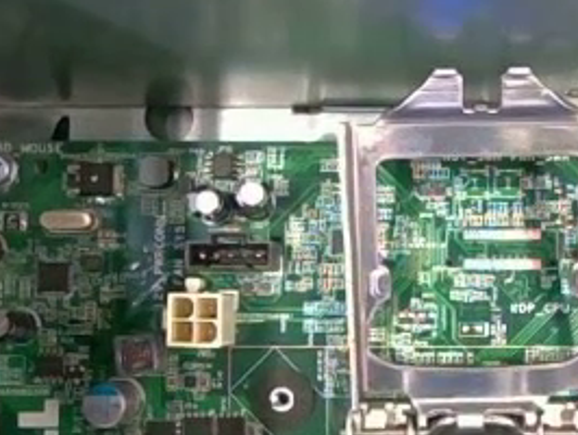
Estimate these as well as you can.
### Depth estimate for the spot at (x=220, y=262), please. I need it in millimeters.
Around 166 millimeters

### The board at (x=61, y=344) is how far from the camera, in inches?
Around 6.8 inches

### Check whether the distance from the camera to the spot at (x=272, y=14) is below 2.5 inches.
Nope

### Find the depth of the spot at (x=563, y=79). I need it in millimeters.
Around 148 millimeters

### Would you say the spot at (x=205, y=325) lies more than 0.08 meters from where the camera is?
Yep

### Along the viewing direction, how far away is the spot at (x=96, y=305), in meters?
Around 0.174 meters

